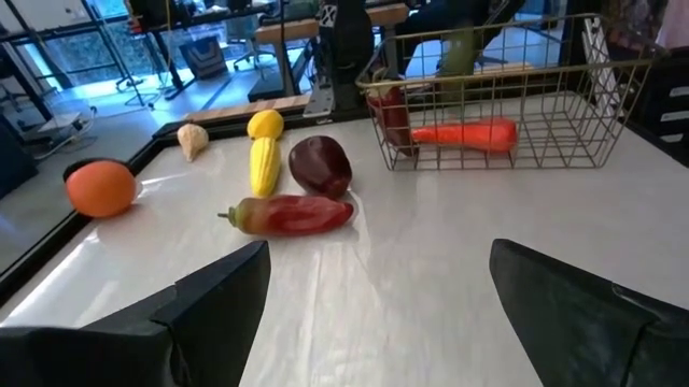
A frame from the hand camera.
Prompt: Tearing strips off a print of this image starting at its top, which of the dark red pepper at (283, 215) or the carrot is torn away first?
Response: the carrot

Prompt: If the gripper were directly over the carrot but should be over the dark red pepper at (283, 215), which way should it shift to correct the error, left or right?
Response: left

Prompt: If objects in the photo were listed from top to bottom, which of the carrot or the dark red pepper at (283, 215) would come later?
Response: the dark red pepper

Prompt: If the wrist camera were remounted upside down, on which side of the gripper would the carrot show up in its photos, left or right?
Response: left

